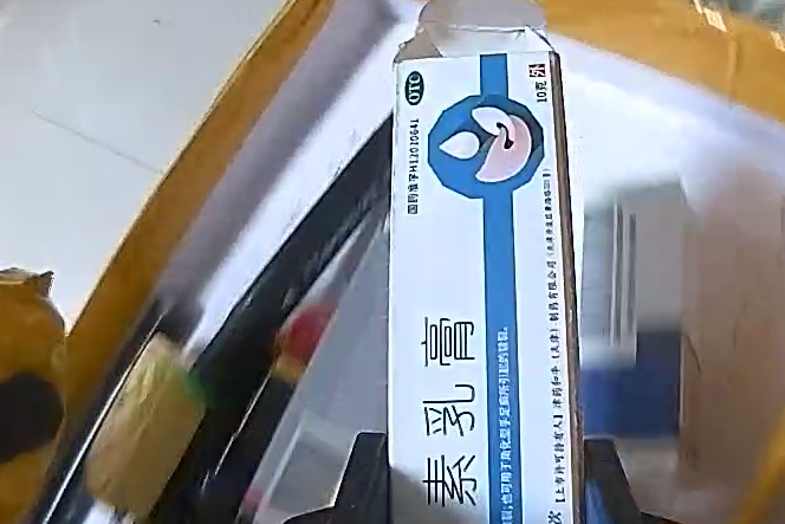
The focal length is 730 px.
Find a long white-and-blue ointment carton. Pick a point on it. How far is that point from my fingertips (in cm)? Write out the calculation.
Where the fingertips would meet: at (489, 491), depth: about 12.9 cm
Long white-and-blue ointment carton: at (487, 343), depth: about 11.2 cm
Forward = object depth - fingertip depth = 11.2 - 12.9 = -1.7 cm
Right of the fingertips: about 0.0 cm
Down from the fingertips: about -2.8 cm
Distance = sqrt(forward^2 + right^2 + down^2) = sqrt((-1.7)^2 + 0.0^2 + (-2.8)^2) = 3.3 cm
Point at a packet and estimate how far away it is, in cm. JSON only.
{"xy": [6, 343], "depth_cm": 15.8}
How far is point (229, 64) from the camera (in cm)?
114.0
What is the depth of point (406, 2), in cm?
27.7
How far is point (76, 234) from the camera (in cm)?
116.1
